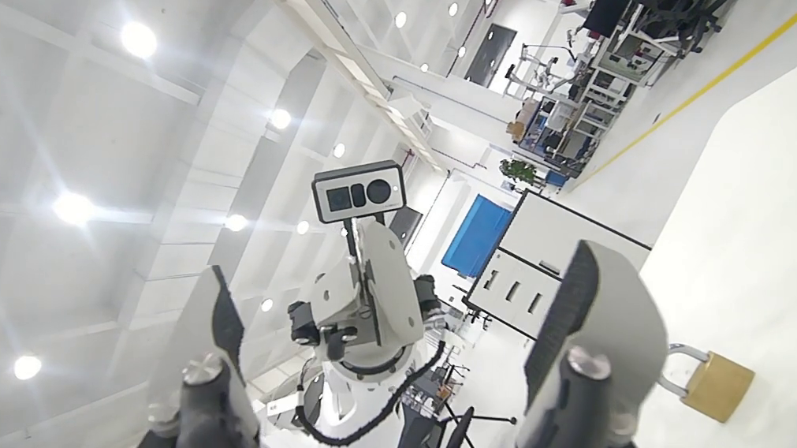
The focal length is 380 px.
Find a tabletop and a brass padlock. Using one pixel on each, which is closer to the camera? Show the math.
Tabletop: pixel (768, 208), depth ~ 31.9 cm
Brass padlock: pixel (718, 384), depth ~ 25.7 cm
Depths: 25.7 < 31.9
Answer: brass padlock
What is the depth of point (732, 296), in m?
0.314
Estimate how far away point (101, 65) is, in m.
2.576
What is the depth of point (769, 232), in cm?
30.4
